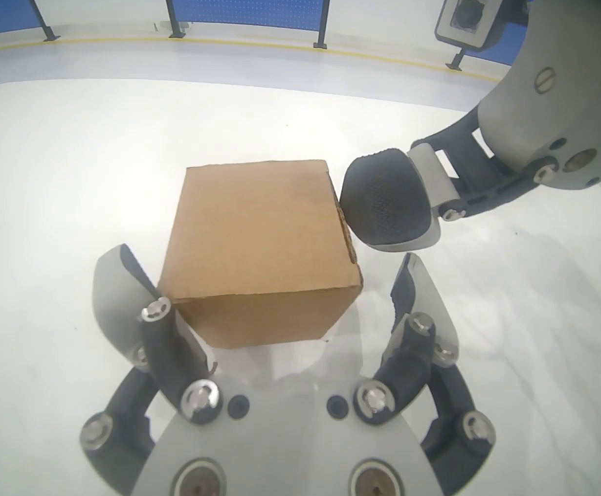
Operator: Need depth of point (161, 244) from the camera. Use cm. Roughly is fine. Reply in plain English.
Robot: From the viewpoint of this photo, point (161, 244) is 19 cm away.
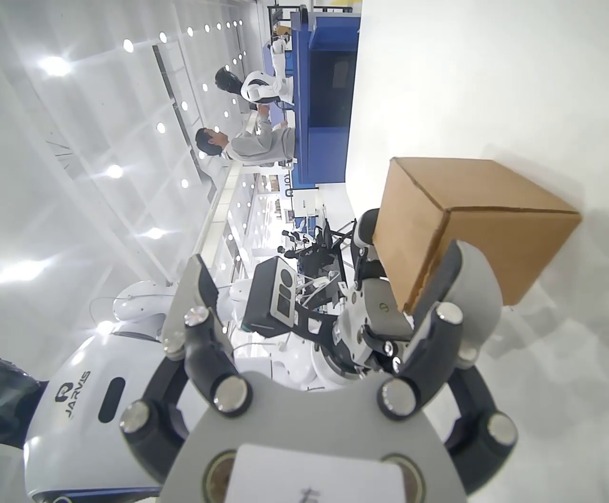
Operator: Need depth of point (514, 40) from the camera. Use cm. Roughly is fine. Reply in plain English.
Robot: From the viewpoint of this photo, point (514, 40) is 14 cm away.
